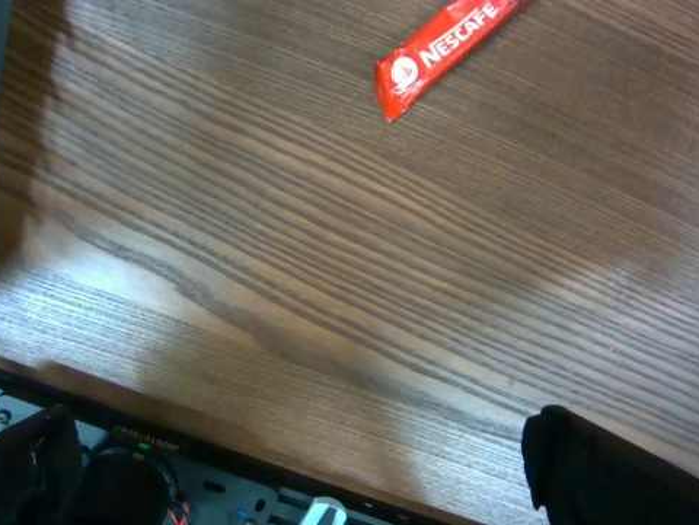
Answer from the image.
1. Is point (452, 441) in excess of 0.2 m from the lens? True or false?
true
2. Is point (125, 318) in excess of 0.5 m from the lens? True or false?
false
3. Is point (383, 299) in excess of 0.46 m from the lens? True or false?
false
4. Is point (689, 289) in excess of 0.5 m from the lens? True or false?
false
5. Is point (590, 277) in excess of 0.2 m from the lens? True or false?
true
